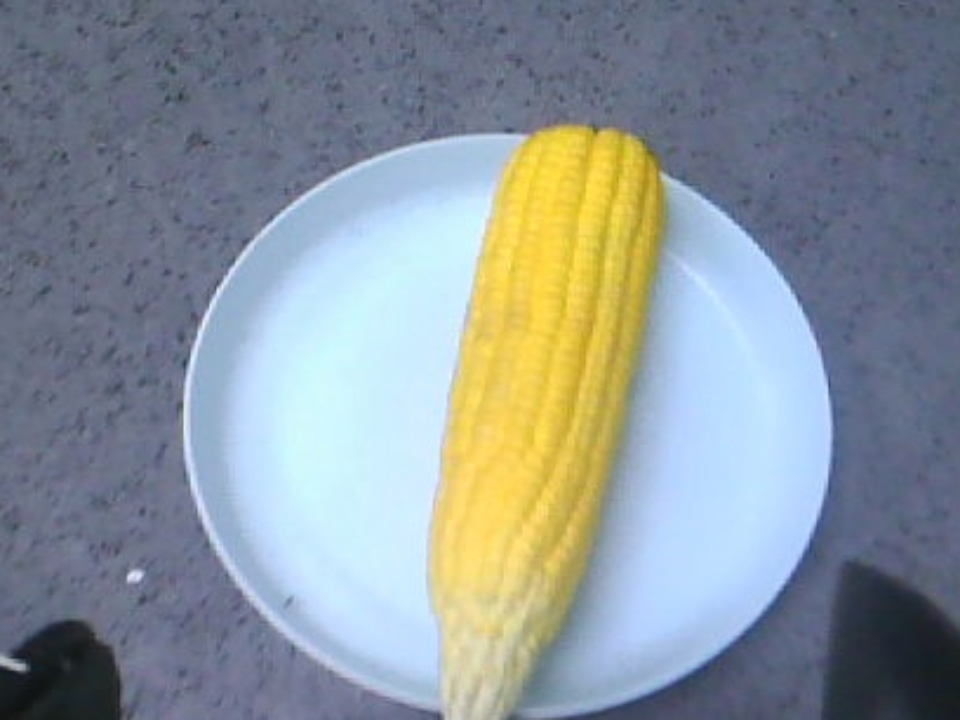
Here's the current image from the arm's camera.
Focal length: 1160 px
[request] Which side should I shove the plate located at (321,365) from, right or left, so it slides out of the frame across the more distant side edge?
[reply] left
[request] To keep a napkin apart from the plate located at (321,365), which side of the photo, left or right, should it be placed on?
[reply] right
